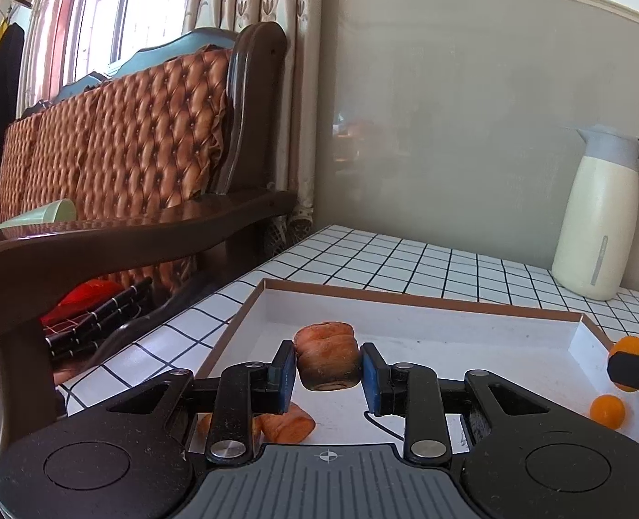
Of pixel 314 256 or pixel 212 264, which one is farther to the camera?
pixel 212 264

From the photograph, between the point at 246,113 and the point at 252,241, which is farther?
the point at 252,241

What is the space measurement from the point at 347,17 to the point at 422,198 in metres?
0.407

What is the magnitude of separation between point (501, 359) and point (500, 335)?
2.5 cm

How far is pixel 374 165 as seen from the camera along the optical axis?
2.107 feet

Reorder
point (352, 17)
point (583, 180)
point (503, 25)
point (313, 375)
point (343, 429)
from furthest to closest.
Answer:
1. point (352, 17)
2. point (503, 25)
3. point (583, 180)
4. point (343, 429)
5. point (313, 375)

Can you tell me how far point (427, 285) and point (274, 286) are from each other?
0.220 m

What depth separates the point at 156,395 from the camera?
8.1 centimetres

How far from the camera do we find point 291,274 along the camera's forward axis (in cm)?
43.9

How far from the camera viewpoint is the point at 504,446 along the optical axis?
0.055m

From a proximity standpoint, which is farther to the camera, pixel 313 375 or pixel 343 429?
pixel 343 429

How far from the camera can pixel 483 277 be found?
47.1cm

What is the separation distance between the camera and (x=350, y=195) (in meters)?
0.681

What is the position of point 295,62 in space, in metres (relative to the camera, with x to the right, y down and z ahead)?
(-0.049, -0.388, 0.593)

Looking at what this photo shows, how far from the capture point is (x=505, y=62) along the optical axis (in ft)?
1.567

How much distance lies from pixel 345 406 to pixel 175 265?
0.432 metres

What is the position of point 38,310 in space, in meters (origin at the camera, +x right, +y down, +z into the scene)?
(-0.242, 0.041, 0.217)

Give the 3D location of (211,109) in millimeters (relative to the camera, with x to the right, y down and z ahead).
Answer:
(-188, -260, 533)

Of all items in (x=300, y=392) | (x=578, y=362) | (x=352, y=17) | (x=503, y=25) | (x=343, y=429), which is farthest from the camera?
(x=352, y=17)

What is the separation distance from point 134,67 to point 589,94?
0.995 meters

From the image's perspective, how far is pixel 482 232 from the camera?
0.587 m

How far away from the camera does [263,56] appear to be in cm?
53.1

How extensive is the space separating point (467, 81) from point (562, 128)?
0.198m
